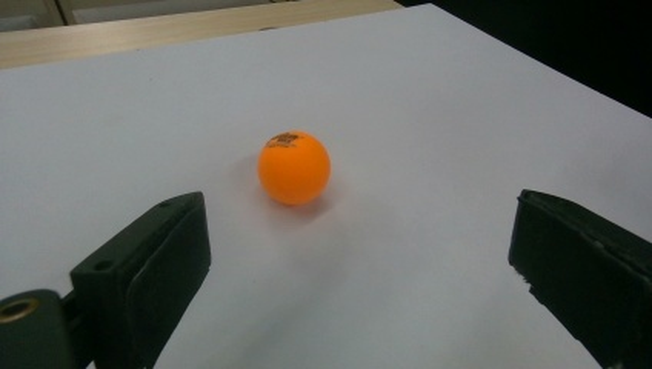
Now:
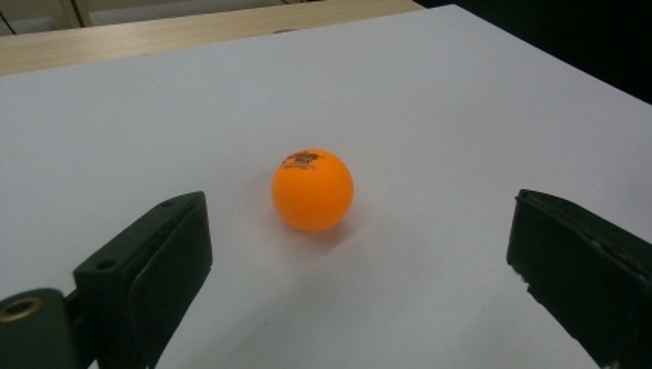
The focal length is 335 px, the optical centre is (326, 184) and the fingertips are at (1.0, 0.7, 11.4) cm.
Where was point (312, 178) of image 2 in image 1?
[293, 156]
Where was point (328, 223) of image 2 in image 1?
[307, 196]
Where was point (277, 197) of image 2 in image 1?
[262, 174]
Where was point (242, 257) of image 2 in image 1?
[232, 229]
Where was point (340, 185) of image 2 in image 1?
[318, 162]
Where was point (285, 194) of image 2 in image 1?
[269, 170]
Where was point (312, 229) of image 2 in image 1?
[294, 203]
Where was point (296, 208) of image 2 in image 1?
[279, 183]
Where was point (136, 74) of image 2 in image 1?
[129, 68]
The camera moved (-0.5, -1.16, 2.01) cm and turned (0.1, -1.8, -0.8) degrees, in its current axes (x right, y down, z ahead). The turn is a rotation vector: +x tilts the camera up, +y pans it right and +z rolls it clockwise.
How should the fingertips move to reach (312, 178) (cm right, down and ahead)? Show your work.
Match in image 1: (293, 156)
Lens distortion: small
Corrected for the turn = (293, 156) rotated by (-0.1, 1.8, 0.8) degrees = (304, 156)
Shift in y = 156 - 178 = -22 px
Pixels from centre = 156 - 184 = -28 px
Depth = (focal length * move down - pixels from centre * move ahead) / shift = (335 * (-1.16) - (-28) * 2.01) / (-22) = (-388.6 - (-56.28)) / (-22) = -332.32 / (-22) = 15.1 cm
Right of the camera = (x - centre x) * depth / focal length = (312 - 326) * 15.1 / 335 = -0.6 cm
Down from the camera = (y - centre y) * depth / focal length = (178 - 184) * 15.1 / 335 = -0.3 cm
From the fingertips = (right, down, depth) - fingertips = (-0.6, -0.3, 15.1) - (1.0, 0.7, 11.4) = (-1.6, -1.0, 3.7) cm
Between the fingers? no
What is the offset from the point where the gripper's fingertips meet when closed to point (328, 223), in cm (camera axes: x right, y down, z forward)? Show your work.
Match in image 1: (307, 196)
Lens distortion: small
Corrected for the turn = (307, 196) rotated by (-0.1, 1.8, 0.8) degrees = (317, 196)
Shift in y = 196 - 223 = -27 px
Pixels from centre = 196 - 184 = 12 px
Depth = (focal length * move down - pixels from centre * move ahead) / shift = (335 * (-1.16) - 12 * 2.01) / (-27) = (-388.6 - 24.12) / (-27) = -412.72 / (-27) = 15.3 cm
Right of the camera = (x - centre x) * depth / focal length = (328 - 326) * 15.3 / 335 = 0.1 cm
Down from the camera = (y - centre y) * depth / focal length = (223 - 184) * 15.3 / 335 = 1.8 cm
From the fingertips = (right, down, depth) - fingertips = (0.1, 1.8, 15.3) - (1.0, 0.7, 11.4) = (-0.9, 1.1, 3.9) cm
Between the fingers? no
